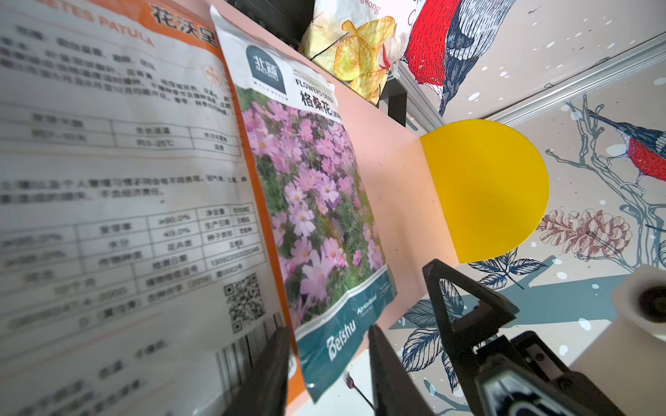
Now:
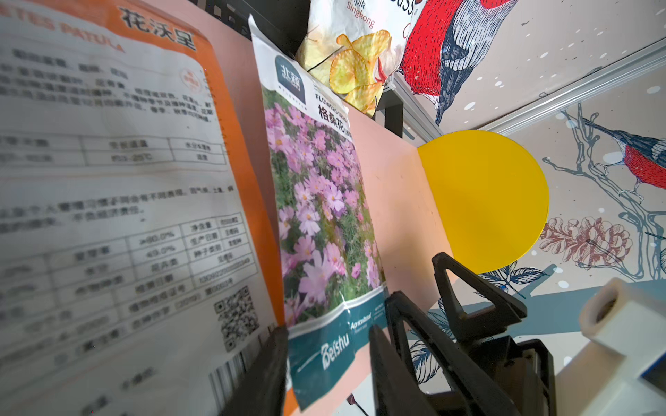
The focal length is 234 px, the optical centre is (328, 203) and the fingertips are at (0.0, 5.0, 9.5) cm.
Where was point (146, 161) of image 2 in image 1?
[168, 147]
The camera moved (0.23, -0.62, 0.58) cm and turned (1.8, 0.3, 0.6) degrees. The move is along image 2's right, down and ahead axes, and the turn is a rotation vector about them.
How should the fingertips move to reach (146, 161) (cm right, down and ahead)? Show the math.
Match in image 1: (168, 147)
Lens distortion: small
Without the rotation = (168, 147) rotated by (-1.8, -0.3, -0.6) degrees = (167, 156)
Disparity in x = 167 − 146 = 21 px
Pixels from centre = 167 − 328 = -161 px
Depth = (focal length × move right − pixels from centre × move ahead) ÷ disparity = (234 × 0.23 − (-161) × 0.58) ÷ 21 = (53.82 − (-93.38)) ÷ 21 = 147.2 ÷ 21 = 7.0 cm
Right of the camera = (x − centre x) × depth ÷ focal length = (146 − 328) × 7.0 ÷ 234 = -5.4 cm
Down from the camera = (y − centre y) × depth ÷ focal length = (161 − 203) × 7.0 ÷ 234 = -1.3 cm
Offset = (right, down, depth) − fingertips = (-5.4, -1.3, 7.0) − (0.0, 5.0, 9.5) = (-5.4, -6.3, -2.5) cm
Is that point where the fingertips would close? no
